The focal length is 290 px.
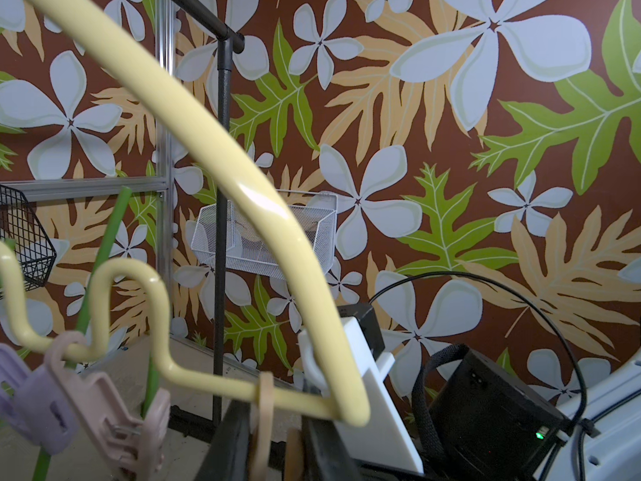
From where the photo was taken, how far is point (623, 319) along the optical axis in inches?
20.29

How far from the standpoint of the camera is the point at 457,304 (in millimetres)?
581

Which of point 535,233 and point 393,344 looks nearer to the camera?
point 535,233

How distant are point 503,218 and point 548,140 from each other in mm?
120

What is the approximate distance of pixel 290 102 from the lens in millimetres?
592

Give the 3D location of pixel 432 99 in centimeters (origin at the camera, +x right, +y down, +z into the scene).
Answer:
(18.2, -22.2, 52.1)

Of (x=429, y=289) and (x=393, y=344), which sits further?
(x=393, y=344)

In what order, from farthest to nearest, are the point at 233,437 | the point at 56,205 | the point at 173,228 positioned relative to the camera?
1. the point at 173,228
2. the point at 56,205
3. the point at 233,437

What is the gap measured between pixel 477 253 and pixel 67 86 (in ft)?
2.559

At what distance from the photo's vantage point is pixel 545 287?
53.6 centimetres

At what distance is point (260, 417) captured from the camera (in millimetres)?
72

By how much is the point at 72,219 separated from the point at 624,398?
798 mm

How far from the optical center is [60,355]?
0.240ft

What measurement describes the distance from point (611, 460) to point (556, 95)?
438 mm

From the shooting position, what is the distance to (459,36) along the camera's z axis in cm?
49.4

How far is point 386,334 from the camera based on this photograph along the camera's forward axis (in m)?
0.637

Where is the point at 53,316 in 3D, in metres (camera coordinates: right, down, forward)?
(-0.540, 0.145, 0.521)
